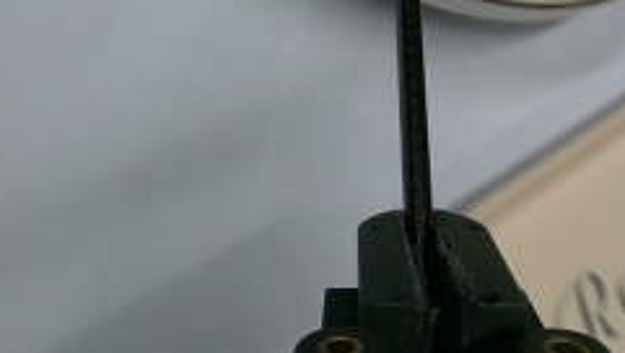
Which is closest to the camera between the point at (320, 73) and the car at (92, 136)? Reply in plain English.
The camera can't see the car from here.

